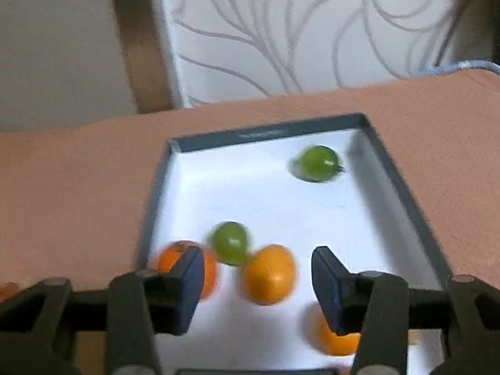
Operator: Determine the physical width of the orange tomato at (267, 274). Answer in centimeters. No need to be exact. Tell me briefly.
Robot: A gripper closing on the orange tomato at (267, 274) needs an opening of about 3 cm.
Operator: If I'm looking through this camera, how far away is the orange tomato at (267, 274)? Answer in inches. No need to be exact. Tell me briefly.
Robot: The z-distance from the camera to the orange tomato at (267, 274) is 9 in.
